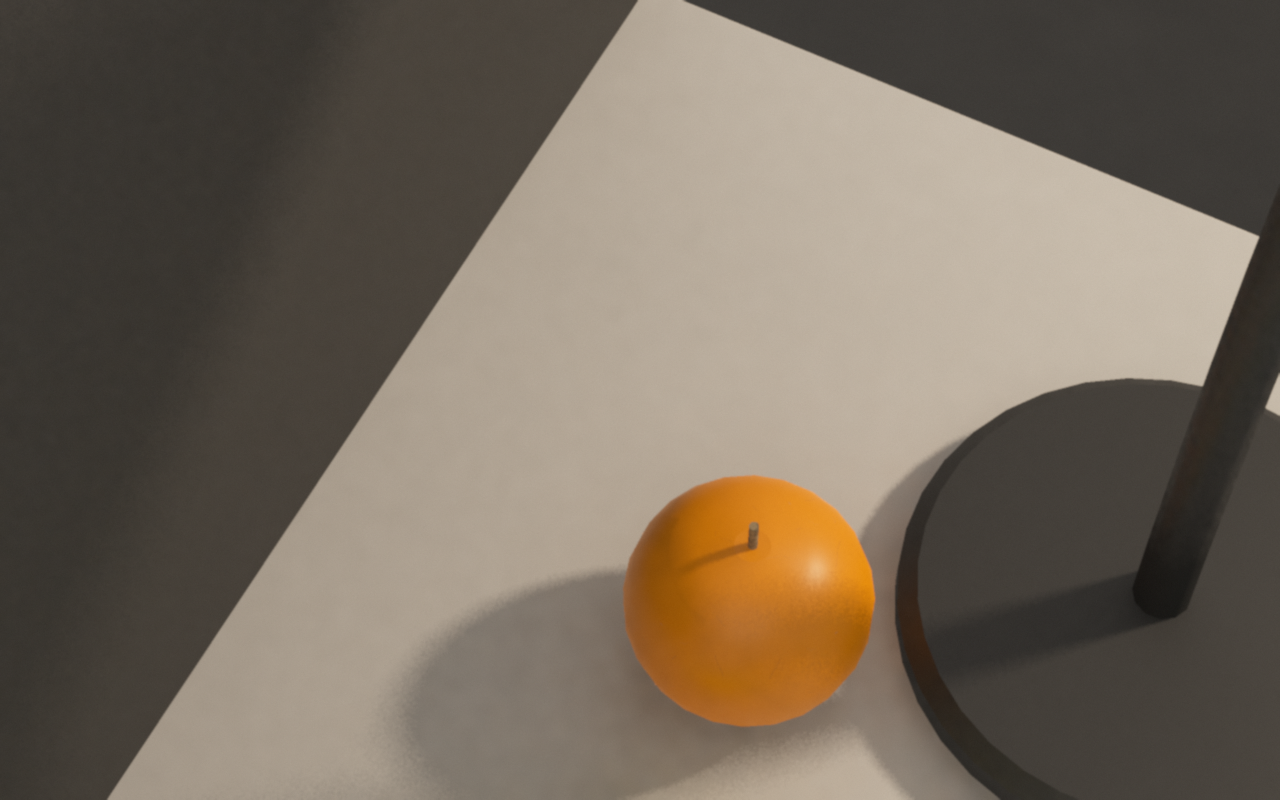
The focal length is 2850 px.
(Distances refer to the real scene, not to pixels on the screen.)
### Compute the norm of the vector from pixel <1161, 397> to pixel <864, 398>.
around 8 cm

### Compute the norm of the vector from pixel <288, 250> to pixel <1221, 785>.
around 27 cm

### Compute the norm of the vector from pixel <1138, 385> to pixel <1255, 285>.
around 16 cm

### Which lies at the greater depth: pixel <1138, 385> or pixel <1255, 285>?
pixel <1138, 385>

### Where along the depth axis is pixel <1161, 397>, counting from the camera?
around 78 cm

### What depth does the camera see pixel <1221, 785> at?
around 72 cm

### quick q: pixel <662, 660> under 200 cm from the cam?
yes

